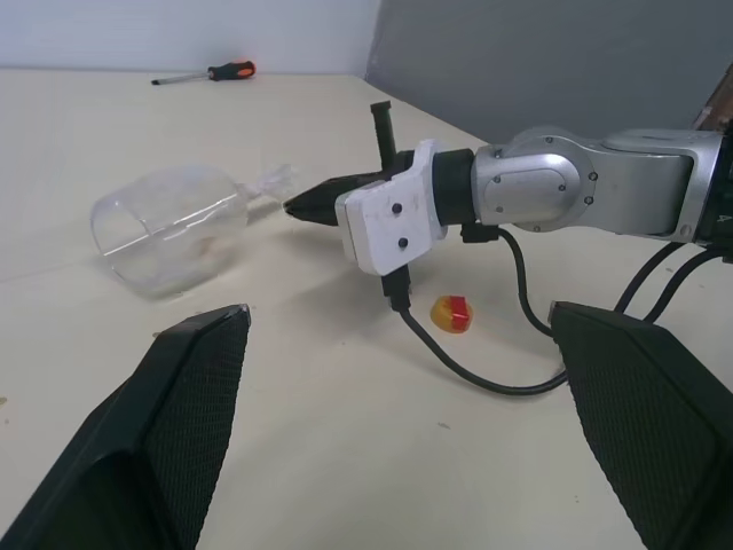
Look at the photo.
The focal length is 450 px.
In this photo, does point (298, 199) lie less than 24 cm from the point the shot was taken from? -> nope
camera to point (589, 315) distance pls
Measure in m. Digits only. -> 0.089
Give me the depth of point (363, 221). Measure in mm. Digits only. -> 228
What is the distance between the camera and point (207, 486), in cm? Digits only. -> 7.6
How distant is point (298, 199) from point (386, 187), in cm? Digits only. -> 9.8
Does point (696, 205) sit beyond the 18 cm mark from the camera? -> yep
